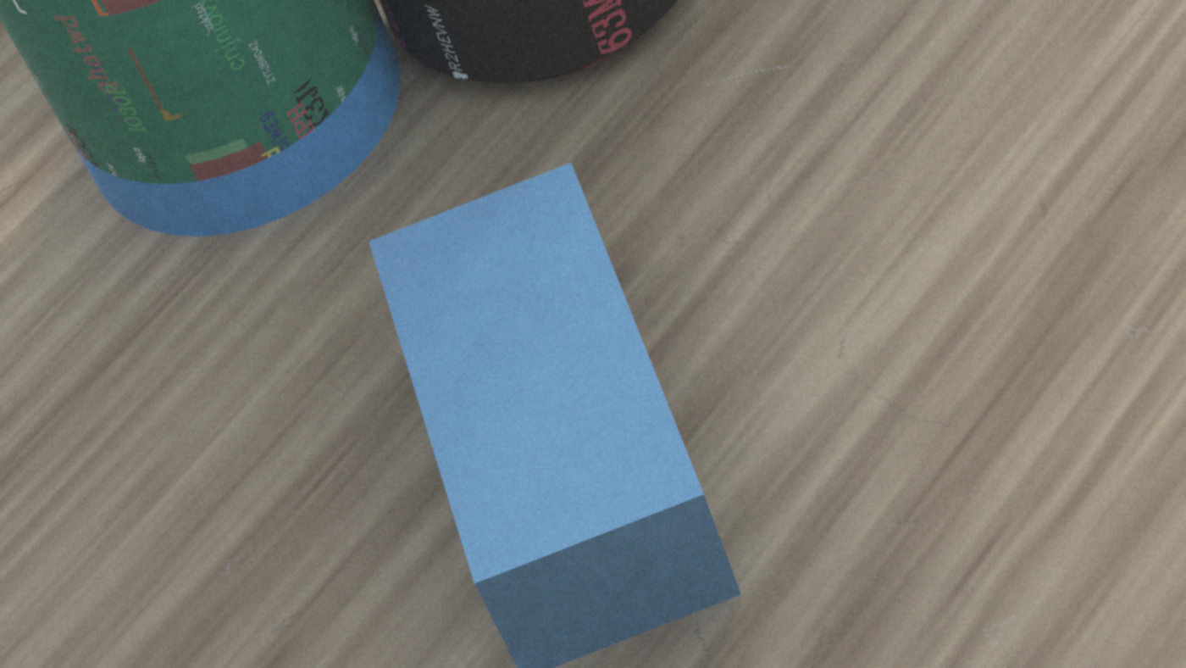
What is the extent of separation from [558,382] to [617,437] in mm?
16

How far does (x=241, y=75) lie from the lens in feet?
1.519

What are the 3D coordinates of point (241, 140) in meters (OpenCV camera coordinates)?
(-0.064, -0.035, 0.473)

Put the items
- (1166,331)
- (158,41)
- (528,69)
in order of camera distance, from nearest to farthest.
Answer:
(1166,331), (158,41), (528,69)

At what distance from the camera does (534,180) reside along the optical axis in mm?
439

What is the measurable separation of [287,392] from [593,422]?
8.0cm

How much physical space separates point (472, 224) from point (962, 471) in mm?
92

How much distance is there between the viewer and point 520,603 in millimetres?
393

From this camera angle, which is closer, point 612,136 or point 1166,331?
point 1166,331

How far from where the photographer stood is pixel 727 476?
423mm

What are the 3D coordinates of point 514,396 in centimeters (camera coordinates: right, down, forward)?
(-1.2, 1.0, 40.9)

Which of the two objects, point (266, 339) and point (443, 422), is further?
point (266, 339)

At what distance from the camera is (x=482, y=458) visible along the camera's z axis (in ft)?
1.320

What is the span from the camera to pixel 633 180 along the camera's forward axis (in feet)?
1.547

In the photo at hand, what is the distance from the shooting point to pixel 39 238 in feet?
1.649

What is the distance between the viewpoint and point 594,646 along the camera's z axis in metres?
0.406

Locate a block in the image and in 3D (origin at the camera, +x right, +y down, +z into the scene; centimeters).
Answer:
[550,424], at (-0.7, 1.4, 40.3)
